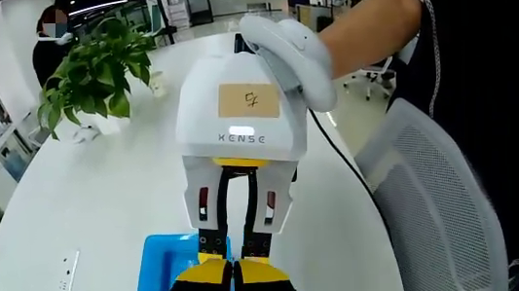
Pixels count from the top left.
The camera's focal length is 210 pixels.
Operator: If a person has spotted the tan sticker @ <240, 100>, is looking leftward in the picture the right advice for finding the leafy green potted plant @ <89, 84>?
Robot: yes
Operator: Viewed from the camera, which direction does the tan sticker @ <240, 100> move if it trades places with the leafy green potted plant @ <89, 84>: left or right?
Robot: left
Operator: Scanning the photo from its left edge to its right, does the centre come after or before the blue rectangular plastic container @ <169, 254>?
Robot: after
